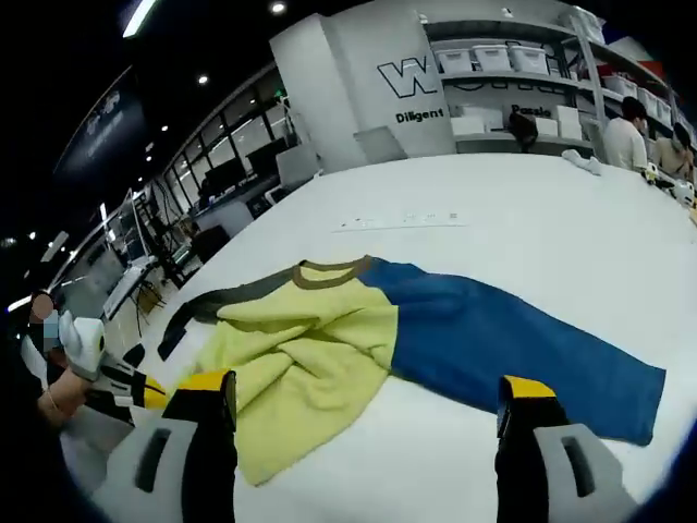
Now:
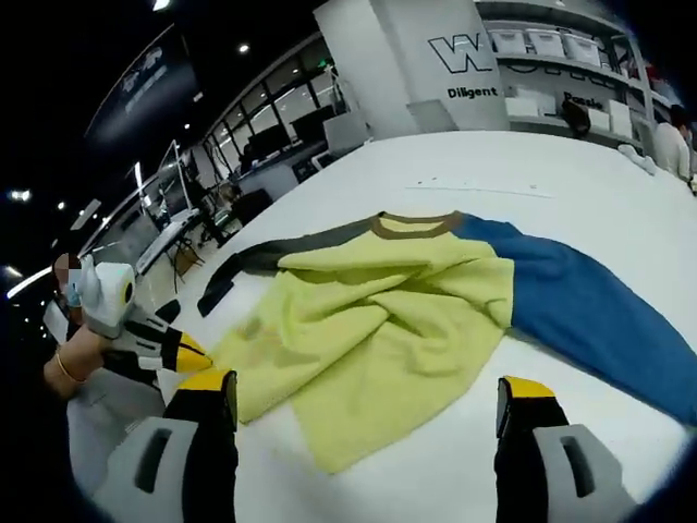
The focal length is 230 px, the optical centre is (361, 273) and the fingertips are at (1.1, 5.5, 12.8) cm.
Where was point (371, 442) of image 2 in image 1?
[282, 461]
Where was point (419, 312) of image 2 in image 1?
[313, 358]
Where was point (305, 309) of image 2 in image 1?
[234, 355]
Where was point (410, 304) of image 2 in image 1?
[306, 352]
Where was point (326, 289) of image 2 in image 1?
[251, 337]
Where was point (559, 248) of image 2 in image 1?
[461, 284]
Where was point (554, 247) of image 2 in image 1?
[456, 284]
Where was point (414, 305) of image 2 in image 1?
[309, 353]
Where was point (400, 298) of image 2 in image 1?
[301, 345]
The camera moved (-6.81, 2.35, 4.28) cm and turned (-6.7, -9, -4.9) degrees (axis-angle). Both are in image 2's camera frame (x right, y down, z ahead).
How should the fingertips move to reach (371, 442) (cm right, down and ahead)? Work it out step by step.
Match in image 1: (282, 461)
Lens distortion: too large to triangulate
Depth ≈ 13.2 cm
Right of the camera ≈ 0.8 cm
Down from the camera ≈ 12.1 cm
From the fingertips = (right, down, depth) − fingertips = (0.8, 12.1, 13.2) − (1.1, 5.5, 12.8) = (-0.3, 6.6, 0.4) cm
Between the fingers? no
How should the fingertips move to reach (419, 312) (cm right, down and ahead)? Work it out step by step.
Match in image 1: (313, 358)
Lens distortion: small
Corrected for the turn = (313, 358) rotated by (6.7, 9, 4.9) degrees = (345, 324)
Parallax in x = 345 − 419 = -74 px
Pixels from centre = 345 − 361 = -16 px
Depth = (focal length × move right − pixels from centre × move ahead) / parallax = (230 × (-6.81) − (-16) × 4.28) / (-74) = (-1566.3 − (-68.48)) / (-74) = -1497.82 / (-74) = 20.2 cm
Right of the camera ≈ 5.3 cm
Down from the camera ≈ 3.5 cm
From the fingertips = (right, down, depth) − fingertips = (5.3, 3.5, 20.2) − (1.1, 5.5, 12.8) = (4.2, -2.0, 7.4) cm
Between the fingers? no
